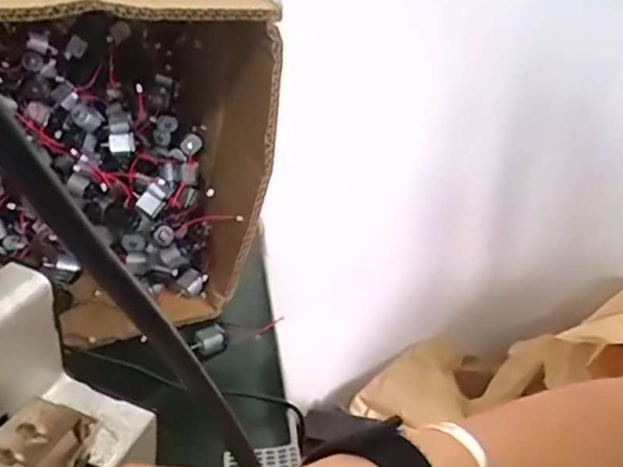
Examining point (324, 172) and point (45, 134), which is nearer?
point (45, 134)

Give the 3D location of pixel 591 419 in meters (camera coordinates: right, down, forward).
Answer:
(0.131, 0.087, 0.277)

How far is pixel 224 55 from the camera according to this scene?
0.504 metres

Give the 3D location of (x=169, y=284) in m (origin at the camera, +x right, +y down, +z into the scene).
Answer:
(-0.118, 0.042, 0.489)

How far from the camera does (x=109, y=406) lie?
29.9 centimetres

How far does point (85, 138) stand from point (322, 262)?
1.846 feet

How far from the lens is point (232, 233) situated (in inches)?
18.95

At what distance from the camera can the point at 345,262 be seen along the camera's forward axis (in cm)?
99.0

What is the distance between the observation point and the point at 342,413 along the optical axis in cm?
93.9

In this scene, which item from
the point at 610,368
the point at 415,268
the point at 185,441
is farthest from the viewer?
the point at 415,268

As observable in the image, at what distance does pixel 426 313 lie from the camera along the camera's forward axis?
1065 millimetres

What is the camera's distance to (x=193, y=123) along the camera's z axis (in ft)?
1.816

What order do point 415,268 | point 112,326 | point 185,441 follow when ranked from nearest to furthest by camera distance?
1. point 185,441
2. point 112,326
3. point 415,268

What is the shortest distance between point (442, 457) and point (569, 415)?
3.47 inches

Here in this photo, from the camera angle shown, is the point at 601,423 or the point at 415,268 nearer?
the point at 601,423

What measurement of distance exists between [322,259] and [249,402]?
23.36 inches

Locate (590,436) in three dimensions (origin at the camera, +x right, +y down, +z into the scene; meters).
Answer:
(0.127, 0.093, 0.270)

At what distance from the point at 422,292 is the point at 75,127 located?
0.690m

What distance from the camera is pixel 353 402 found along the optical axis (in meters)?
0.951

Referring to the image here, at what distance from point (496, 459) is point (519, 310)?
2.632 feet

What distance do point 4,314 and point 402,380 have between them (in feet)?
2.435

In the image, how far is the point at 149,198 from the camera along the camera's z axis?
482mm

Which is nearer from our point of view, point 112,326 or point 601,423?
point 601,423
